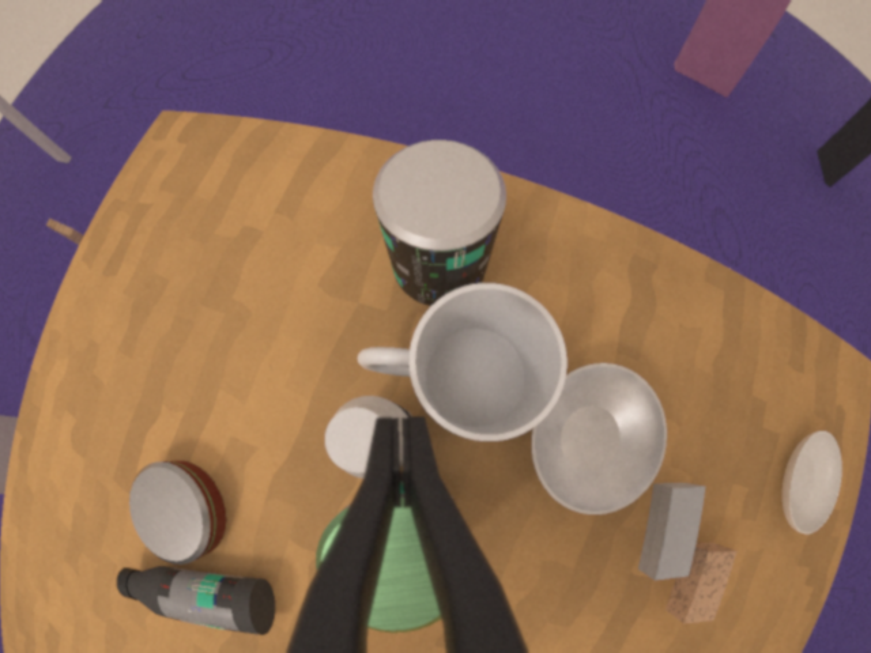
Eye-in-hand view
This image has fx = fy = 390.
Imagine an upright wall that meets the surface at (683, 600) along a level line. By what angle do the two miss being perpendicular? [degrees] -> 89°
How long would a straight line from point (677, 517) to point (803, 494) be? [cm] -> 19.9 centimetres
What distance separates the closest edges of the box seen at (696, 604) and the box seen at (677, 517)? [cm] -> 1.1 centimetres
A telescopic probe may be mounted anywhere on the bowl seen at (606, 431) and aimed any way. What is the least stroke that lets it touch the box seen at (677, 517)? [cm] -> 1.8 centimetres
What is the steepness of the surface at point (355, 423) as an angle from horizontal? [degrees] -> 0°
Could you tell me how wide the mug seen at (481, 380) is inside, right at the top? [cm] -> 7.9 centimetres
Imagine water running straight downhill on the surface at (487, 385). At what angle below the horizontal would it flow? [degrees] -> 0°
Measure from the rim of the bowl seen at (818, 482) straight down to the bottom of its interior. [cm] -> 2.6 centimetres
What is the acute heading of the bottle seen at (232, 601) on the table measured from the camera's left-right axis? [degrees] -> 8°
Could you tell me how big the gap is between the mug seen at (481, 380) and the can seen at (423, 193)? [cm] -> 1.4 centimetres
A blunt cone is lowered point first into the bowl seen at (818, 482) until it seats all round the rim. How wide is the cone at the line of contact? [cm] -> 9.6 centimetres
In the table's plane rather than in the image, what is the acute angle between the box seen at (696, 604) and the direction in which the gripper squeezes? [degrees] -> 75°
